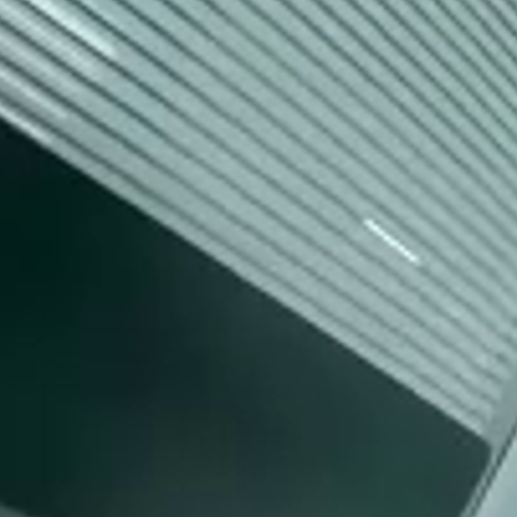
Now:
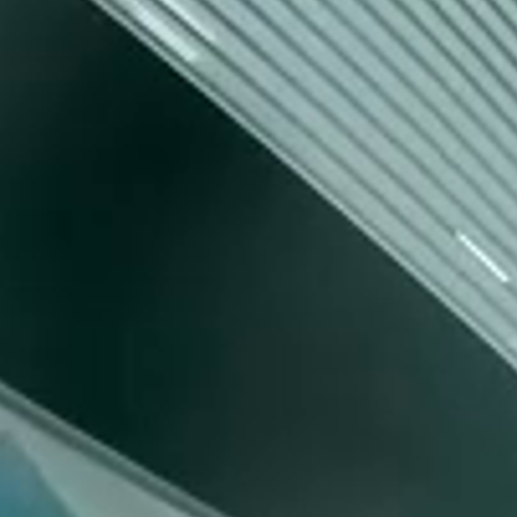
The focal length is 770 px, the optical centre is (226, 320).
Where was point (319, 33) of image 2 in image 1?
[199, 81]
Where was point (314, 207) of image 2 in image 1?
[208, 256]
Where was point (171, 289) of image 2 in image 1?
[77, 353]
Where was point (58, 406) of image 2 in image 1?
out of view
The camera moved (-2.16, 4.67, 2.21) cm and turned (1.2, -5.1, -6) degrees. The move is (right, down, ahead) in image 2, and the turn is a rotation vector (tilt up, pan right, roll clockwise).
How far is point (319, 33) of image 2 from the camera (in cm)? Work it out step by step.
In image 1: (199, 81)
Lens distortion: too large to triangulate
Depth by eye ≈ 56.4 cm
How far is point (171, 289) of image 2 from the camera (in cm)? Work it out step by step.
In image 1: (77, 353)
Lens distortion: small
Corrected for the turn = (77, 353) rotated by (-1.2, 5.1, 6) degrees = (143, 357)
Parallax in y = 357 − 289 = 68 px
Pixels from centre = 357 − 320 = 37 px
Depth = (focal length × move down − pixels from centre × move ahead) ÷ parallax = (770 × 4.67 − 37 × 2.21) ÷ 68 = (3595.9 − 81.77) ÷ 68 = 3514.13 ÷ 68 = 51.7 cm
